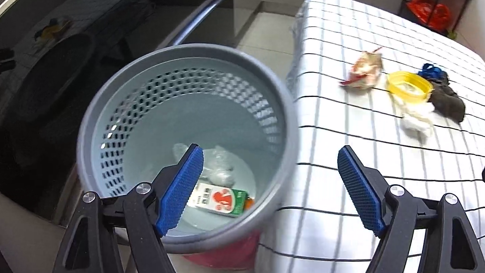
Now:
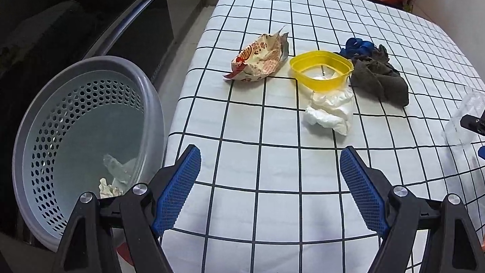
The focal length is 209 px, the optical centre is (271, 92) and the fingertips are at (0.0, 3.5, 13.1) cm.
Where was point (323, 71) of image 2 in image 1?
[407, 88]
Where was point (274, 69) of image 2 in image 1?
[374, 82]
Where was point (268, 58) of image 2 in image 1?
[369, 72]
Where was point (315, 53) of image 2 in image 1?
[401, 72]
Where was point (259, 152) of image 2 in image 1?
[375, 146]
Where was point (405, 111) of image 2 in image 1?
[460, 126]
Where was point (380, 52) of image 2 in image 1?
[444, 77]
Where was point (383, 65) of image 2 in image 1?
[448, 88]
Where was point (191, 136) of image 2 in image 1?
[322, 130]
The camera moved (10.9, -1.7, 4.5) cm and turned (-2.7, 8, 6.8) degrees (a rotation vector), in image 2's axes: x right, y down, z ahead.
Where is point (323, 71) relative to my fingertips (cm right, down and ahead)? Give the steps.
In image 1: (407, 88)
Lens distortion: too large to triangulate
Depth by eye ~ 27.9 cm
Right of the camera ~ 7.1 cm
Down from the camera ~ -2.9 cm
From the fingertips = (right, down, depth) - fingertips = (7.1, -2.9, 27.9) - (0.0, 3.5, 13.1) = (7.1, -6.4, 14.8) cm
Would the fingertips close on that exact spot? no
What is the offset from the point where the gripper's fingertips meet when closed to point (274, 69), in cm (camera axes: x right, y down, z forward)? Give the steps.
In image 1: (374, 82)
Lens distortion: too large to triangulate
Depth by eye ~ 26.2 cm
Right of the camera = (x - centre x) * depth / focal length = (274 - 271) * 26.2 / 209 = 0.4 cm
Down from the camera = (y - centre y) * depth / focal length = (69 - 92) * 26.2 / 209 = -2.9 cm
From the fingertips = (right, down, depth) - fingertips = (0.4, -2.9, 26.2) - (0.0, 3.5, 13.1) = (0.4, -6.4, 13.1) cm
Would the fingertips close on that exact spot? no
